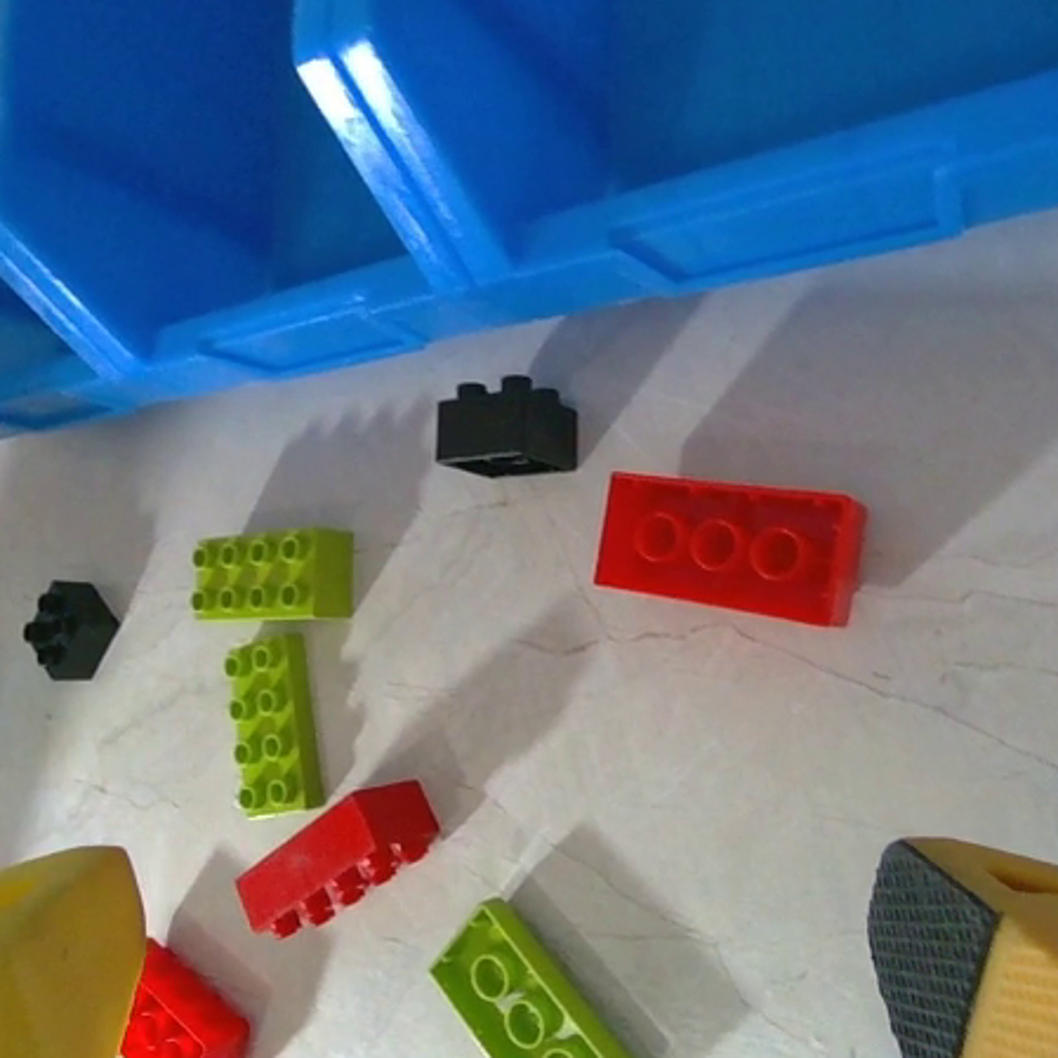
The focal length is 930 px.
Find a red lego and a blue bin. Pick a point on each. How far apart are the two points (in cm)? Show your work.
Red lego: at (769, 552), depth ≈ 22.8 cm
Blue bin: at (576, 142), depth ≈ 26.9 cm
Difference across the image ≈ 12.7 cm
Depth difference = 26.9 − 22.8 = 4.1 cm
Straight-line distance = √(difference across the image² + depth difference²) = √(12.7² + 4.1²) = 13.3 cm
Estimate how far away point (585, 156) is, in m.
0.272
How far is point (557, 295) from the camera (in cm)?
25.0
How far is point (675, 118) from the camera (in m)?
0.275
